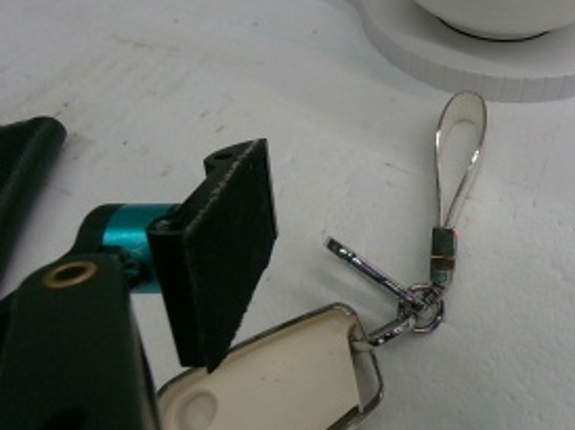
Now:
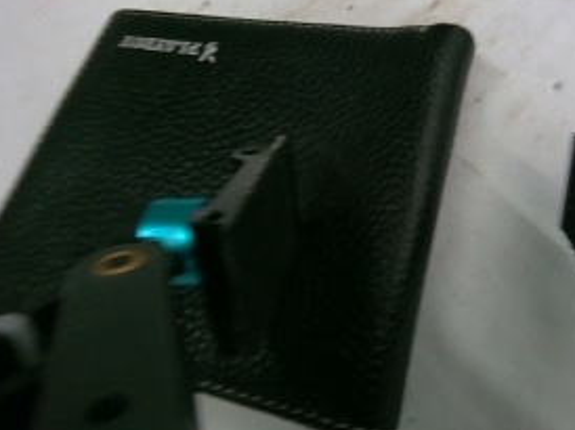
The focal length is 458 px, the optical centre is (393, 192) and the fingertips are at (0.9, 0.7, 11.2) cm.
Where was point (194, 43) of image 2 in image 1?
out of view
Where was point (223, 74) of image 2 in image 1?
out of view
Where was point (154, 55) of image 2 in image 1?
out of view
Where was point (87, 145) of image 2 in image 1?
out of view
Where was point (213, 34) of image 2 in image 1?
out of view
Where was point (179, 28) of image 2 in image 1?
out of view
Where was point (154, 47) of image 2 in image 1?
out of view
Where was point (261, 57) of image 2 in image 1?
out of view
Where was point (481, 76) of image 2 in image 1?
[78, 145]
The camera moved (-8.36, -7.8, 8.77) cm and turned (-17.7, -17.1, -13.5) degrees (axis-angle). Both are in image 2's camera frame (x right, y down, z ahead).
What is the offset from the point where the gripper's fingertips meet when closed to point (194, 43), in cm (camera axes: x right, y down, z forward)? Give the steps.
In image 1: out of view, so can't triangulate
Depth ≈ 12.5 cm
Right of the camera = (x - centre x) * depth / focal length = (194 - 393) * 12.5 / 458 = -5.4 cm
Down from the camera = (y - centre y) * depth / focal length = (43 - 192) * 12.5 / 458 = -4.1 cm
From the fingertips = (right, down, depth) - fingertips = (-5.4, -4.1, 12.5) - (0.9, 0.7, 11.2) = (-6.3, -4.8, 1.3) cm
Would the fingertips close on that exact spot? no
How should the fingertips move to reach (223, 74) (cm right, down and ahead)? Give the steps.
In image 1: out of view, so can't triangulate
Depth ≈ 11.9 cm
Right of the camera = (x - centre x) * depth / focal length = (223 - 393) * 11.9 / 458 = -4.4 cm
Down from the camera = (y - centre y) * depth / focal length = (74 - 192) * 11.9 / 458 = -3.1 cm
From the fingertips = (right, down, depth) - fingertips = (-4.4, -3.1, 11.9) - (0.9, 0.7, 11.2) = (-5.3, -3.8, 0.7) cm
Would the fingertips close on that exact spot? no
